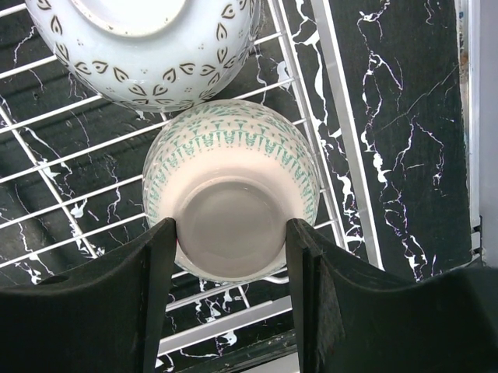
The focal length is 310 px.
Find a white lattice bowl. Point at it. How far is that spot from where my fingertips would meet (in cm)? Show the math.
Where the fingertips would meet: pixel (232, 223), depth: about 14.9 cm
White lattice bowl: pixel (149, 54), depth: about 12.4 cm
Forward = object depth - fingertip depth = 12.4 - 14.9 = -2.5 cm
Right of the fingertips: about -3.3 cm
Down from the fingertips: about -7.2 cm
Straight-line distance = sqrt(forward^2 + right^2 + down^2) = sqrt((-2.5)^2 + (-3.3)^2 + (-7.2)^2) = 8.3 cm
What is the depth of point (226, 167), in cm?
13.7
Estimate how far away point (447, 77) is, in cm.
24.9
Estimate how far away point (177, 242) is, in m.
0.145
